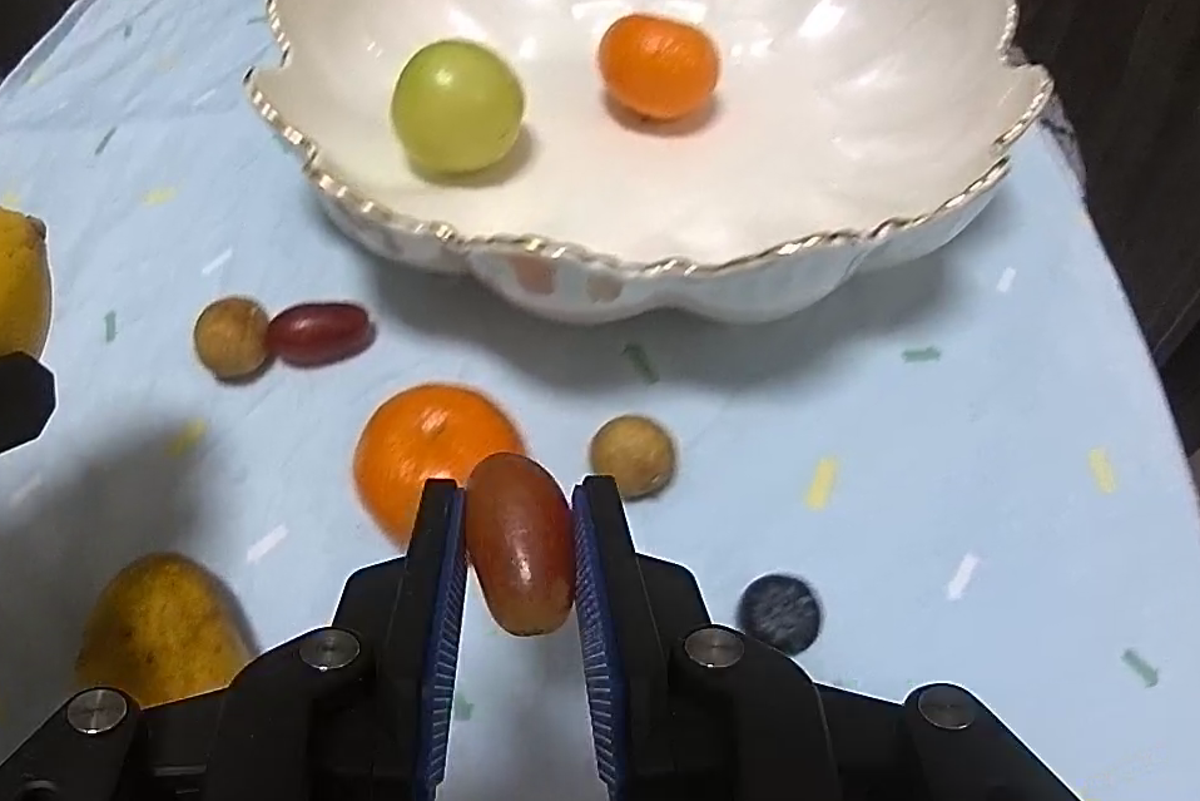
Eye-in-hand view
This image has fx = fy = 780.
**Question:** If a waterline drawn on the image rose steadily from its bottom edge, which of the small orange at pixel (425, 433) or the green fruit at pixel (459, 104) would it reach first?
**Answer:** the small orange

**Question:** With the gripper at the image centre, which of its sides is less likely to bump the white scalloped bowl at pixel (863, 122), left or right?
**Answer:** left

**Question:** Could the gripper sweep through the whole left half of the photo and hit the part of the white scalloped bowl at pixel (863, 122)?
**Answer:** no

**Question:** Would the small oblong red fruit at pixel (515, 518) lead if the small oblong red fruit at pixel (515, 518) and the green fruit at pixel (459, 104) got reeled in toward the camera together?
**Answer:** yes

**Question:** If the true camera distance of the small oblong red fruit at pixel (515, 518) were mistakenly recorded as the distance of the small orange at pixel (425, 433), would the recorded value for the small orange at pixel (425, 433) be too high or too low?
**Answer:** too low

